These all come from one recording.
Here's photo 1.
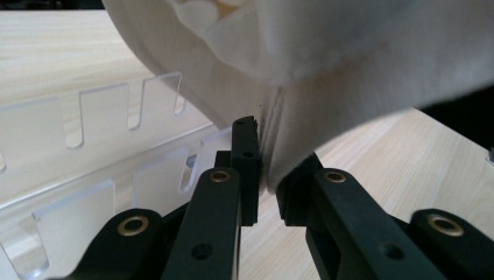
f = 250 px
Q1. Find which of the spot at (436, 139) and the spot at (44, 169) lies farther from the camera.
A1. spot at (436, 139)

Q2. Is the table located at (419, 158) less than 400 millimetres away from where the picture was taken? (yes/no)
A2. Yes

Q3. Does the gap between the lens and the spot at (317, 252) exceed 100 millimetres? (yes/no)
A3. No

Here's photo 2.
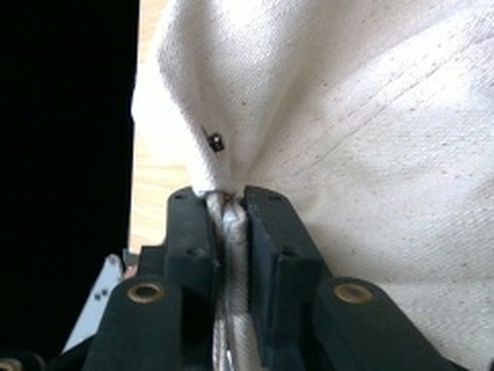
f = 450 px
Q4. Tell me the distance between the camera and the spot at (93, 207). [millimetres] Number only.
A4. 1181

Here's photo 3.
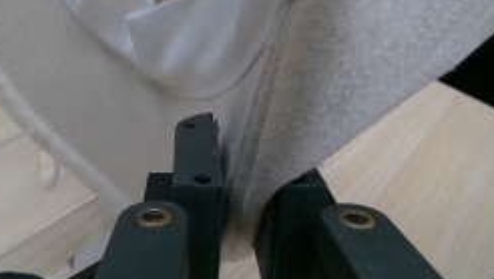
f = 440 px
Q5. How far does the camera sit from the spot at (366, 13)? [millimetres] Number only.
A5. 72

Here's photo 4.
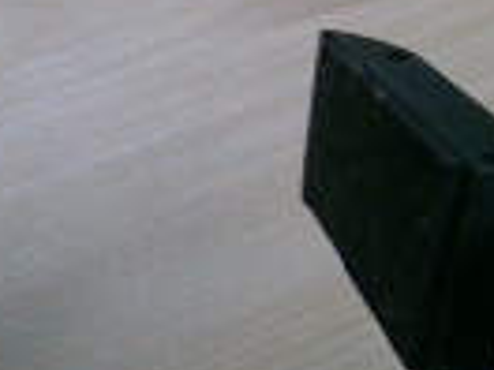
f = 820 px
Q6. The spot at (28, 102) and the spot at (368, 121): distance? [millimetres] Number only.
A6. 79

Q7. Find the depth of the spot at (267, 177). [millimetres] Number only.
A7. 167

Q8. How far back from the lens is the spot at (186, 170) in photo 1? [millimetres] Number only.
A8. 149

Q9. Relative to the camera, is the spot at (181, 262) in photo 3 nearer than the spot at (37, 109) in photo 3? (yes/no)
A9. Yes

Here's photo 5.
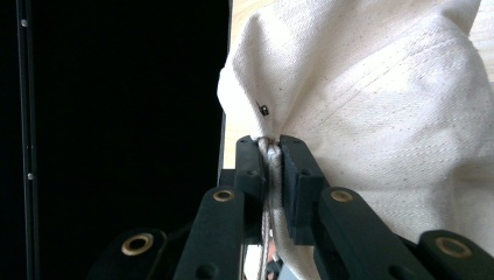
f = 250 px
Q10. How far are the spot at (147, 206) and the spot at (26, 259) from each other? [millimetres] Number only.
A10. 450

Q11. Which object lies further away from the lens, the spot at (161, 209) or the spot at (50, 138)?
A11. spot at (161, 209)

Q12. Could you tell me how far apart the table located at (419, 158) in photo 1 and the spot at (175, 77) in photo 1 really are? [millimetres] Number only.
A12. 308

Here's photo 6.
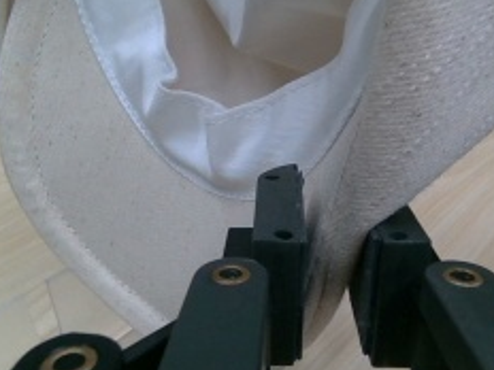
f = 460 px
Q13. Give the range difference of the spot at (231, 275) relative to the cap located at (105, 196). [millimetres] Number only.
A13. -94

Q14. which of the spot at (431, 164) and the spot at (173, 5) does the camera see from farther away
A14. spot at (173, 5)

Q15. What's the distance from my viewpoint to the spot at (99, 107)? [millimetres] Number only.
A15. 174

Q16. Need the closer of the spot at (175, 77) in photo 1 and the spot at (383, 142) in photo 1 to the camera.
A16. spot at (175, 77) in photo 1

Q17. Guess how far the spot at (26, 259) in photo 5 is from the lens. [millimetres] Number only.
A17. 946

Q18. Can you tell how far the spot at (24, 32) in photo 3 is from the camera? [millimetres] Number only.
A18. 160

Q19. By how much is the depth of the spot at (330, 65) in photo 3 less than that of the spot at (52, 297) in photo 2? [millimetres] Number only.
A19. 1070

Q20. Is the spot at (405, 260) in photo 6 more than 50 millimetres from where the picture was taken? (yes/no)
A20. Yes

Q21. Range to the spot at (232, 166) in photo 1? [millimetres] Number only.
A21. 85

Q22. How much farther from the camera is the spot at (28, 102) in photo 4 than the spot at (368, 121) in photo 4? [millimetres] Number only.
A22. 56

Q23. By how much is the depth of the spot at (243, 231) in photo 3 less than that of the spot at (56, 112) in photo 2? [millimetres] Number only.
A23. 991

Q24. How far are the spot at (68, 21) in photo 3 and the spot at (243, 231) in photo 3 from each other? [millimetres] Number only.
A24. 117

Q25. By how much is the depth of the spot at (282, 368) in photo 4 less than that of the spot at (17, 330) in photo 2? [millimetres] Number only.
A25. 949

